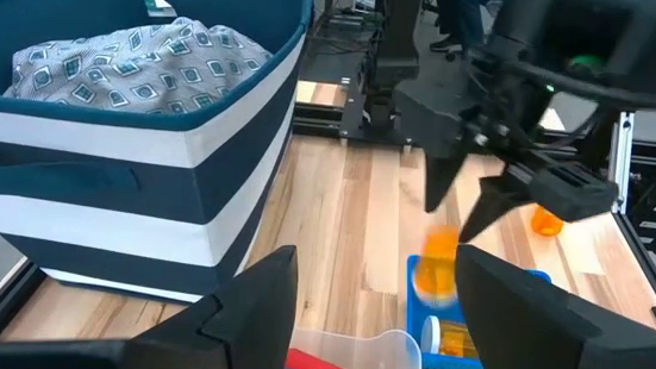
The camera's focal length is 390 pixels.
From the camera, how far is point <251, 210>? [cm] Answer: 42.0
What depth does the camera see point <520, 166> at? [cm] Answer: 24.9
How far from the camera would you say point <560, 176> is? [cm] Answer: 23.0
